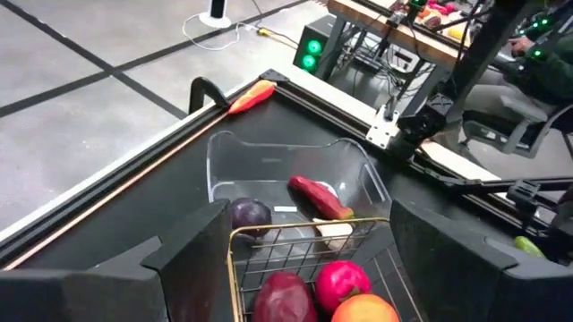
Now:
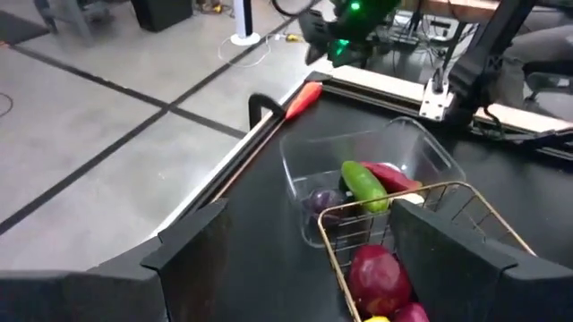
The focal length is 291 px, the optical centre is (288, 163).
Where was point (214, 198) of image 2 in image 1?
[120, 186]
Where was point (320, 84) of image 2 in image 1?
[273, 84]
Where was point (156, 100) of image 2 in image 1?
[98, 60]
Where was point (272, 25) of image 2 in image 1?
[246, 14]
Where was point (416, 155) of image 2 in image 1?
[354, 180]
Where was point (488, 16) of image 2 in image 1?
[446, 61]
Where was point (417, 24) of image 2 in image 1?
[383, 51]
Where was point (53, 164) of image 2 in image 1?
out of view
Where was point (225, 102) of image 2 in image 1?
[176, 80]
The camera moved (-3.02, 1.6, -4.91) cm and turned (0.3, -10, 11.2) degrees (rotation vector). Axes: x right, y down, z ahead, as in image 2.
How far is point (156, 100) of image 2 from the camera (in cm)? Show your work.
In image 1: (98, 60)
Lens distortion: small
Without the rotation = (98, 60) rotated by (-0.3, 10, -11.2) degrees = (150, 102)
Shift in x = 150 - 156 = -6 px, too small to triangulate
Depth ≈ 218.7 cm
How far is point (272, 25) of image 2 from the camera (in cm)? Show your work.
In image 1: (246, 14)
Lens distortion: small
Without the rotation = (246, 14) rotated by (-0.3, 10, -11.2) degrees = (269, 24)
Shift in x = 269 - 272 = -3 px, too small to triangulate
Depth ≈ 318.0 cm
